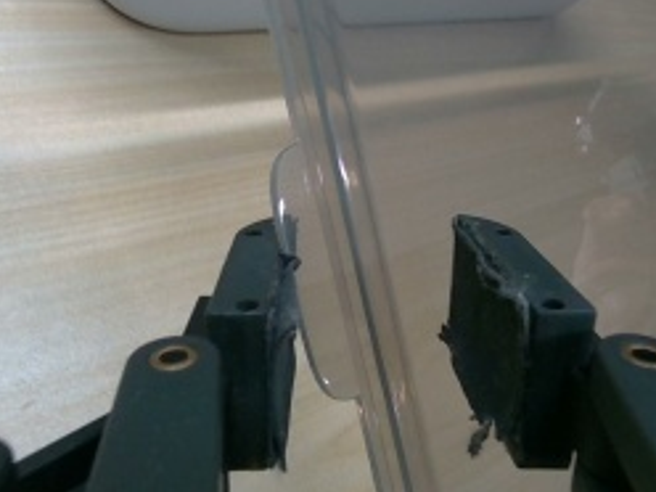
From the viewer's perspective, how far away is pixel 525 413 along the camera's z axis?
0.254ft

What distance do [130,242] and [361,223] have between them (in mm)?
82

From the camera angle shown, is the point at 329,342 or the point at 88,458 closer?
the point at 88,458

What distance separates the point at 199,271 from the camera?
0.155m

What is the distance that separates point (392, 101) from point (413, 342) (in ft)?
0.283

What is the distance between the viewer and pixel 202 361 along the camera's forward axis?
0.228 ft

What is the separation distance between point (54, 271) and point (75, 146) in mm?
38

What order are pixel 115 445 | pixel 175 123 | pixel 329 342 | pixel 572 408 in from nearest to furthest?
pixel 115 445 → pixel 572 408 → pixel 329 342 → pixel 175 123

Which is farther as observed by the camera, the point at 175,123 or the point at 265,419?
the point at 175,123

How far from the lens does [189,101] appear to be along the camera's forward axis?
0.602ft

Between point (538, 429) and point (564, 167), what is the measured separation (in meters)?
0.172

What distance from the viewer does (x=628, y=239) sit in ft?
0.755

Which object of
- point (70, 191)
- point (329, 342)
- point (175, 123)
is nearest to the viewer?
point (329, 342)

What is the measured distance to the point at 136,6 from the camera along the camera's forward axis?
0.592 ft

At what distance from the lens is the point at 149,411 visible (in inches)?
2.41

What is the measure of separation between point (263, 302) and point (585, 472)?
0.046 metres

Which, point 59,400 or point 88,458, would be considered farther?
point 59,400

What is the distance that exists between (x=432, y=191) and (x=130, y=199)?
92 mm

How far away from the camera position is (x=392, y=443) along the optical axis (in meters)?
0.093

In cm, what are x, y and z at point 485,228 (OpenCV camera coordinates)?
(2.7, -0.3, 9.9)

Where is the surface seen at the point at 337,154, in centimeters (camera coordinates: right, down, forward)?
(0.1, -1.4, 9.0)

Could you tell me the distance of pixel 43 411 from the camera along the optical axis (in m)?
0.122

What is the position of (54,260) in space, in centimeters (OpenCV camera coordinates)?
(-6.6, 0.3, 13.8)
